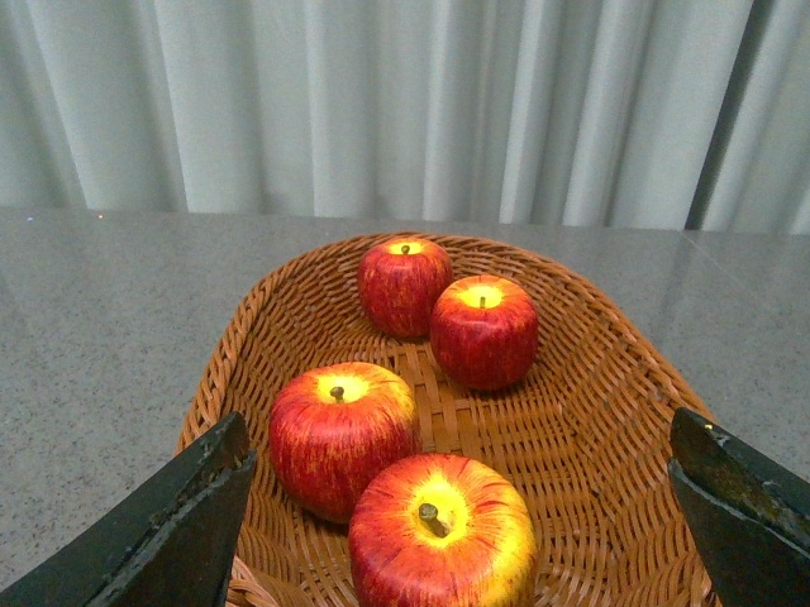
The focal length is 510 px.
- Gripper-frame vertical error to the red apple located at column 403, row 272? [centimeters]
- Down by 8 cm
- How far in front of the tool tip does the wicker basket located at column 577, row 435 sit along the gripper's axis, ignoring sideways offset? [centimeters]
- 14 cm
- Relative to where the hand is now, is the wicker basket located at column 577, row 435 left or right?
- Right
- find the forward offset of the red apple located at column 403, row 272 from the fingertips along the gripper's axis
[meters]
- 0.23 m
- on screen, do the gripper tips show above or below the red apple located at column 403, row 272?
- Below
